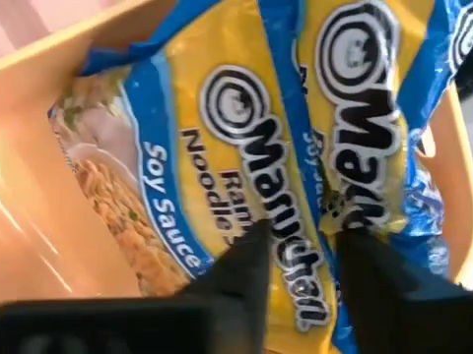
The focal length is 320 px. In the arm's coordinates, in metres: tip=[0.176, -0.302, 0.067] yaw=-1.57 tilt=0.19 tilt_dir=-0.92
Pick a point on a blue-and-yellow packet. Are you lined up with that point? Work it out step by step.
Blue-and-yellow packet: at (308, 210)
Going straight down, the gripper lands at: (307, 232)
Error right in the picture ~ -0.002 m
Error up in the picture ~ 0.011 m
Picture right, in the arm's axes = (cos(yaw), sin(yaw)) = (cos(-1.57), sin(-1.57)) = (0.001, -1.000)
Picture up, in the arm's axes = (-sin(yaw), cos(yaw)) = (1.000, 0.001)
Move = error right * picture right + error up * picture up = -0.002 * (0.001, -1.000) + 0.011 * (1.000, 0.001) = (0.011, 0.002) m
Goal = tip + move = (0.176, -0.302) + (0.011, 0.002) = (0.187, -0.300) m
Distance to move = sqrt(0.011**2 + 0.002**2) = 0.011 m
Lined up (within 0.02 m)? 0.011 < 0.02, so yes
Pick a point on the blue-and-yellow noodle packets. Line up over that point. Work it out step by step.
Blue-and-yellow noodle packets: at (250, 129)
Going straight down, the gripper lands at: (307, 232)
Error right in the picture ~ -0.019 m
Error up in the picture ~ 0.035 m
Picture right, in the arm's axes = (cos(yaw), sin(yaw)) = (cos(-1.57), sin(-1.57)) = (0.001, -1.000)
Picture up, in the arm's axes = (-sin(yaw), cos(yaw)) = (1.000, 0.001)
Move = error right * picture right + error up * picture up = -0.019 * (0.001, -1.000) + 0.035 * (1.000, 0.001) = (0.035, 0.019) m
Goal = tip + move = (0.176, -0.302) + (0.035, 0.019) = (0.211, -0.283) m
Distance to move = sqrt(0.035**2 + 0.019**2) = 0.040 m
Lined up to begin with (within 0.02 m)? 0.040 >= 0.02, so no
